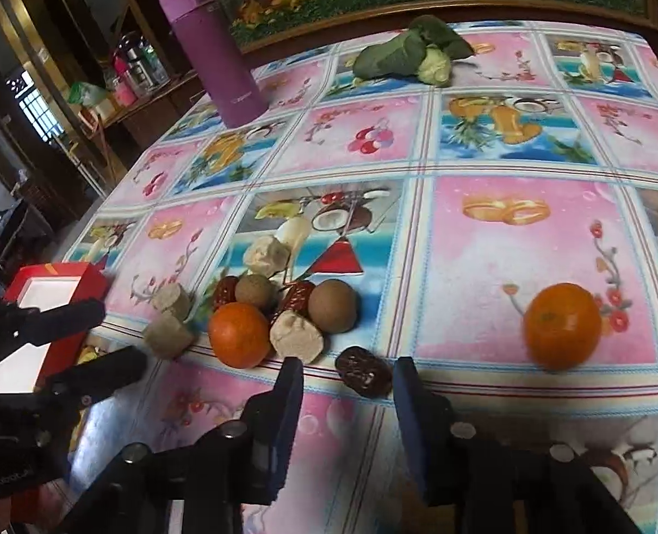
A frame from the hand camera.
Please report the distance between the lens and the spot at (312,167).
approximately 0.267 meters
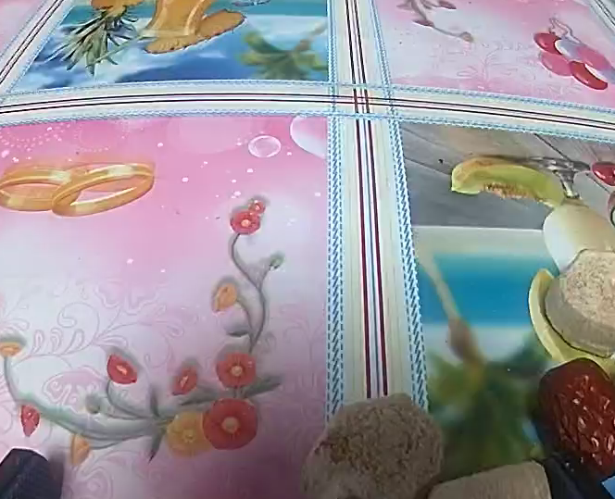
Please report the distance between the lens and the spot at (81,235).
approximately 0.149 meters
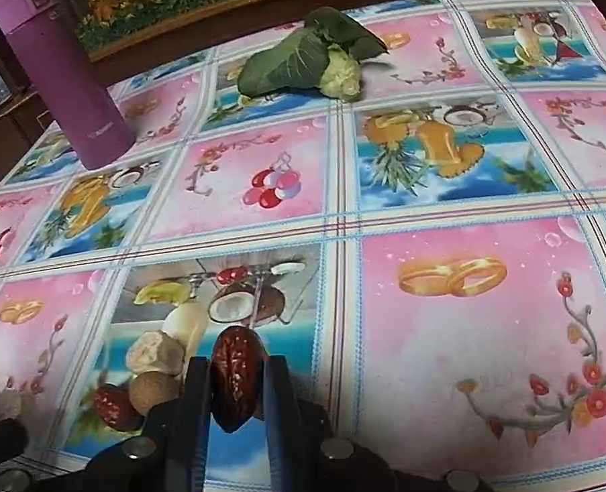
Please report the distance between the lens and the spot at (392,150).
approximately 0.270 meters
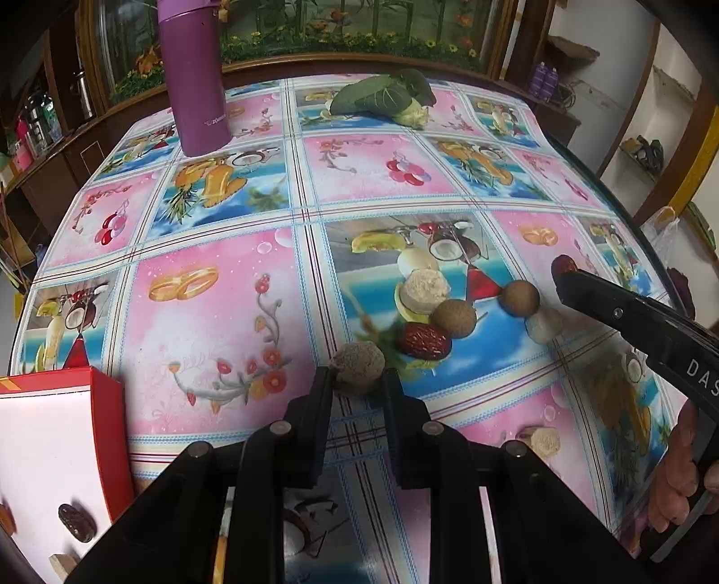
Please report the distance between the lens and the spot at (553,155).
approximately 0.345 meters
